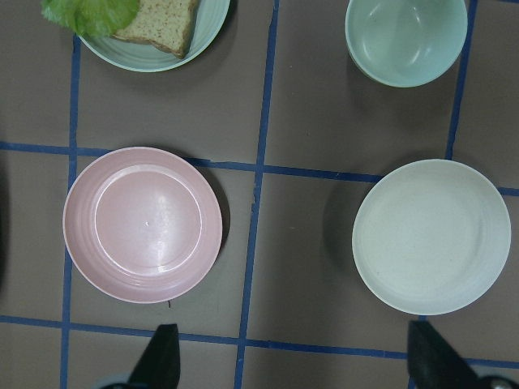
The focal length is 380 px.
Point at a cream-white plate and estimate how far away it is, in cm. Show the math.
Location: (431, 236)
Endpoints: (431, 159), (431, 314)
Size in the image = 314 - 159 = 155 px
Physical size: about 20.3 cm
Distance = focal length * physical size / size in the image = 380 * 20.3 / 155 = 49.8 cm
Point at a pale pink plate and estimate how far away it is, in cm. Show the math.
Location: (143, 224)
Endpoints: (62, 225), (222, 225)
Size in the image = 222 - 62 = 160 px
Physical size: about 20.1 cm
Distance = focal length * physical size / size in the image = 380 * 20.1 / 160 = 47.7 cm
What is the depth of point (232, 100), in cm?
48.2
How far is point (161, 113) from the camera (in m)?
0.48
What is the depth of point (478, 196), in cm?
47.8
